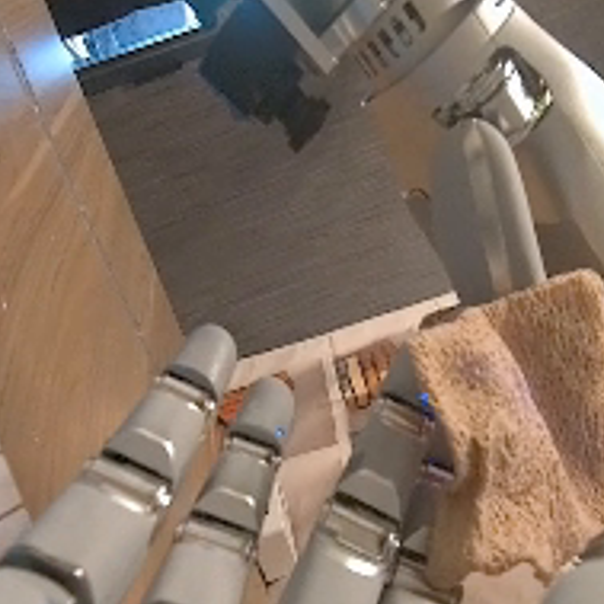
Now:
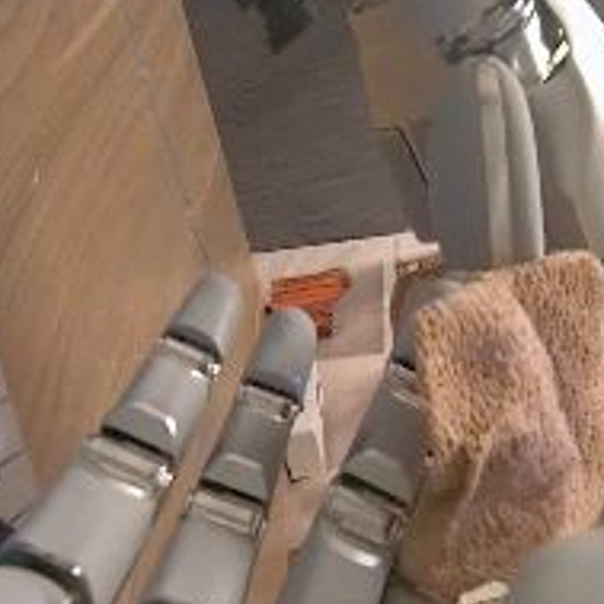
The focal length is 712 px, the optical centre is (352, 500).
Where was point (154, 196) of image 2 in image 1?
[108, 318]
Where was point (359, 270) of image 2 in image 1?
[300, 370]
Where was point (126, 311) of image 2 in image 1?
[99, 424]
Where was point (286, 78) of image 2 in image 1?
[198, 212]
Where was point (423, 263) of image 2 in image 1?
[360, 355]
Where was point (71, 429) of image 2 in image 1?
hidden
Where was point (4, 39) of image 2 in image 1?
out of view
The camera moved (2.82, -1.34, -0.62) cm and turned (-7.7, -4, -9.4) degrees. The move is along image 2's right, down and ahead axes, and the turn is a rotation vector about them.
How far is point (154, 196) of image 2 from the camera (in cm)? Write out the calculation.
Match in image 1: (108, 318)
Lens distortion: small, but non-square pixels can throw off triangulation
Depth ≈ 52.5 cm
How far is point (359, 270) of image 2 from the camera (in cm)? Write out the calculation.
Match in image 1: (300, 370)
Lens distortion: small, but non-square pixels can throw off triangulation
Depth ≈ 112.5 cm
